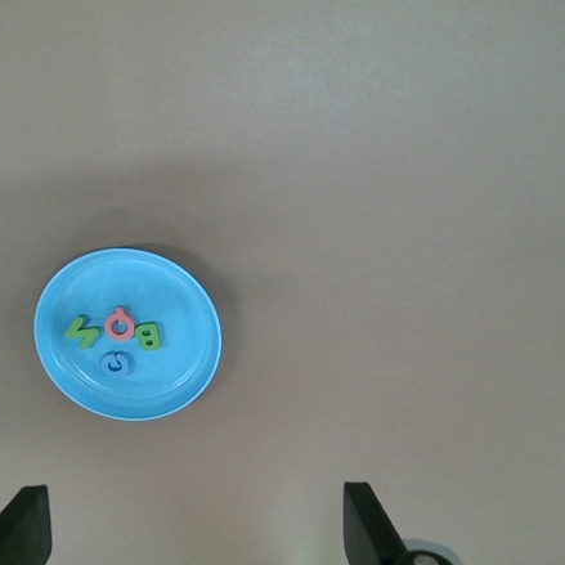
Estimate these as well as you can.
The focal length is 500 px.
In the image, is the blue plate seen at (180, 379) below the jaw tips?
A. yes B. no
B
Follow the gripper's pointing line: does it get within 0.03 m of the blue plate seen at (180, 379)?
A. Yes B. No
B
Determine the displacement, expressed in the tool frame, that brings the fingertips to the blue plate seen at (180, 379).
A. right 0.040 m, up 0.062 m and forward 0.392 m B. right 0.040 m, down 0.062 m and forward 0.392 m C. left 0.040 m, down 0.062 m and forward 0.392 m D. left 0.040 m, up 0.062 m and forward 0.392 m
C
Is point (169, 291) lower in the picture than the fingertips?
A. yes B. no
B
